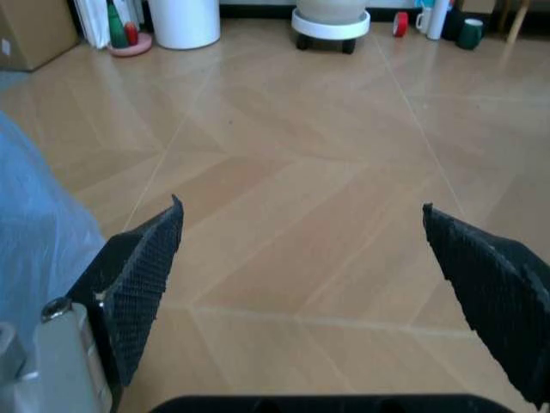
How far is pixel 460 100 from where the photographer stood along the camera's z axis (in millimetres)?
1043

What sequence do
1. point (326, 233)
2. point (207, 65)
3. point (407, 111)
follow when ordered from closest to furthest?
point (326, 233) < point (407, 111) < point (207, 65)

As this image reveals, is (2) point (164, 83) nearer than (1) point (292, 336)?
No

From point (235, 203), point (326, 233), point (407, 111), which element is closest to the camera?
point (326, 233)

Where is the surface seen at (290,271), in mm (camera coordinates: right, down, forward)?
(35, 96, 567)

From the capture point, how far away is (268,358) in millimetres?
459

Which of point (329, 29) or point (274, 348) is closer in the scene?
point (274, 348)

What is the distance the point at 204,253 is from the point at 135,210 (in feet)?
0.717

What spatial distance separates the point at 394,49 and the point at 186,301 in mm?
1375

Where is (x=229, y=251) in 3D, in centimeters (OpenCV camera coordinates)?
(-9.2, 7.0, 60.0)

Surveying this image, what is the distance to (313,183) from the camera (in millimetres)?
742

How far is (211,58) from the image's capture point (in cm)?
133.0

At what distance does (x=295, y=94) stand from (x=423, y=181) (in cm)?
53.9

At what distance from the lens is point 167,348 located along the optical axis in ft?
1.537

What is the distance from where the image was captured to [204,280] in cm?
55.4

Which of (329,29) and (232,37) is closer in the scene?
(329,29)

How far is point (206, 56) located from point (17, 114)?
2.491 feet

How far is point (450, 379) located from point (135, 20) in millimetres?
1847

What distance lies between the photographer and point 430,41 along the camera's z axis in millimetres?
1477

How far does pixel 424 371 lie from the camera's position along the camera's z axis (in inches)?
17.51

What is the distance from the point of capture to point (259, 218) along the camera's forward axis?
0.662 meters

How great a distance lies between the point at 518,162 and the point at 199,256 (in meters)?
0.908

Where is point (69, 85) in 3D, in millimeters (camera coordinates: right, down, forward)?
(-843, -380, 1141)
